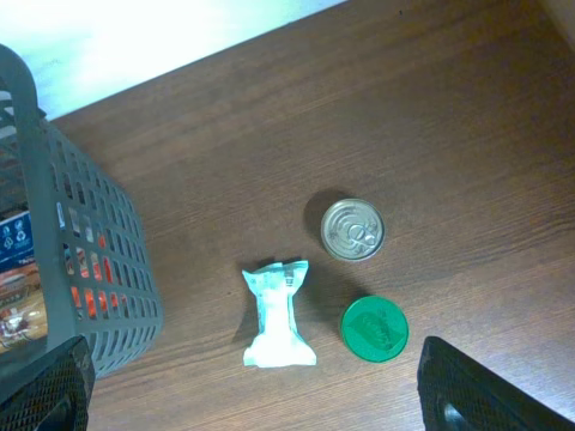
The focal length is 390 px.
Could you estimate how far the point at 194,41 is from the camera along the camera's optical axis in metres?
0.55

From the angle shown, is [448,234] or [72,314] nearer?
[72,314]

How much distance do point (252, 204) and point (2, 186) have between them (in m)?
0.31

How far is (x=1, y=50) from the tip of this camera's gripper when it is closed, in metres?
0.33

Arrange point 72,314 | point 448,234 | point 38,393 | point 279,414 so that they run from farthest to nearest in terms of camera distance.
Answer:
point 448,234 → point 279,414 → point 72,314 → point 38,393

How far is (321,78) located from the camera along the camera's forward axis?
1.837 feet

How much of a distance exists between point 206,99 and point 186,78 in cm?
5.2

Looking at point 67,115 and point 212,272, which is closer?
point 212,272

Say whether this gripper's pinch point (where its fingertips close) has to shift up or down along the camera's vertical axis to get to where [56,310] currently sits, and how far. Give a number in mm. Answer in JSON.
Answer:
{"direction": "down", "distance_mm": 25}

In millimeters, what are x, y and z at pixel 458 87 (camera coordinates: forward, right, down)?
(540, 229, -172)

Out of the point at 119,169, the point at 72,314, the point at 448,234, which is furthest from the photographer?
the point at 119,169

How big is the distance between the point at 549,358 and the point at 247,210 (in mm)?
390

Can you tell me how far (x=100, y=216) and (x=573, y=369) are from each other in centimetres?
53.1

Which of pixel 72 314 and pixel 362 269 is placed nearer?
pixel 72 314

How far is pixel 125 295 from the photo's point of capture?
368mm

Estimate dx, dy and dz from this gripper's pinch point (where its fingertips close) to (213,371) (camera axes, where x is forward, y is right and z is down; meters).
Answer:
(0.381, -0.084, 0.159)

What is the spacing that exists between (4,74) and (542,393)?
1.982 feet

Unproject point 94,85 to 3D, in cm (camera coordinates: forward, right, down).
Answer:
(55.3, -28.7, -19.3)

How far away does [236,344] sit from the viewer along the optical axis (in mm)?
481

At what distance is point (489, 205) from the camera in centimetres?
49.9

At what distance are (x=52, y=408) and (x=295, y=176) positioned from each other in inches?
18.34

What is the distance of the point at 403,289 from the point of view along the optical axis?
19.03 inches

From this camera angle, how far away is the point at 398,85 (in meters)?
0.55

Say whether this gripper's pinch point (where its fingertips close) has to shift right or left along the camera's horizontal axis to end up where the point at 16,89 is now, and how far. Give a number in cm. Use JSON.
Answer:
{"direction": "left", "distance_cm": 19.5}

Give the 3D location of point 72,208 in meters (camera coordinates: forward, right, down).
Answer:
(0.304, -0.176, -0.005)

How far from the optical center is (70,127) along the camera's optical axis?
57.5 centimetres

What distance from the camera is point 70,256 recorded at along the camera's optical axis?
0.852ft
